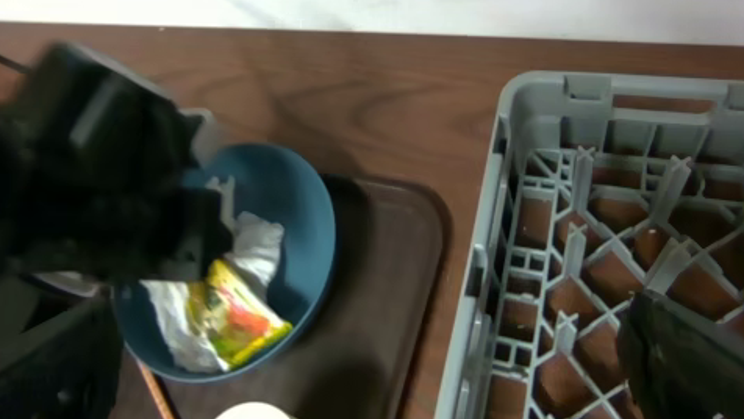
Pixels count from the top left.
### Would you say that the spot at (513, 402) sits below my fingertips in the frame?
yes

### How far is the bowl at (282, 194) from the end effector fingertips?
14.8 in

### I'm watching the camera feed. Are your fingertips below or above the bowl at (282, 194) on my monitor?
below

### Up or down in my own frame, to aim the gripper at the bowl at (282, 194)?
down

